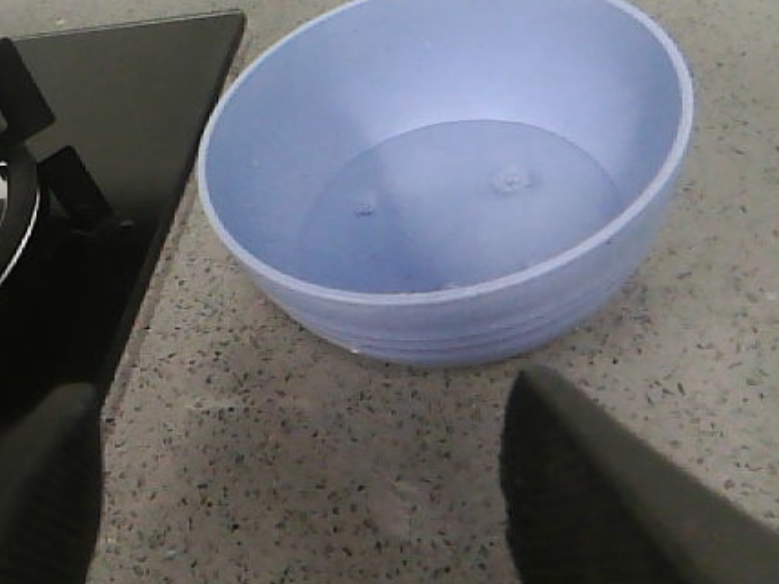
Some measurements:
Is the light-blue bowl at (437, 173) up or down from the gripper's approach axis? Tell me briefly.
Move the gripper down.
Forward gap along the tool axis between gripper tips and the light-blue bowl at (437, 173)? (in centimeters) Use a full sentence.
Only counting the approach direction, the light-blue bowl is forward of the fingertip plane by 21.8 cm.
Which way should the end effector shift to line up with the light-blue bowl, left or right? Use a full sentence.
To grasp the light-blue bowl, the jaws have to slide right.
